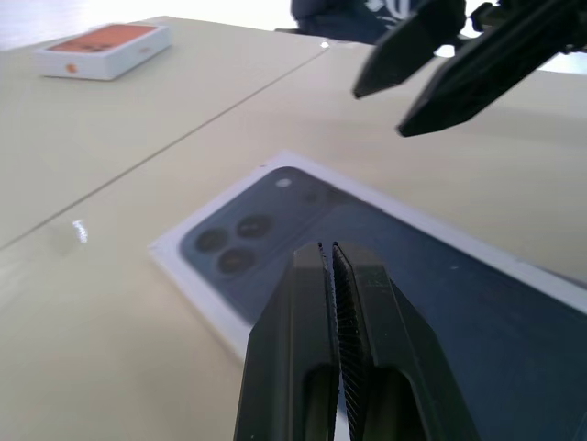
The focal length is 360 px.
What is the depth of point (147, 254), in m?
0.200
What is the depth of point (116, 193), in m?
0.248
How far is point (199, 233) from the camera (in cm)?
21.0
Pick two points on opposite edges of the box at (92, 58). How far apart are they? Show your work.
Real size ≈ 18.1 cm
Edges: (43, 75), (169, 32)
Size in the image = √((169 − 43)² + (75 − 32)²) = 133 px
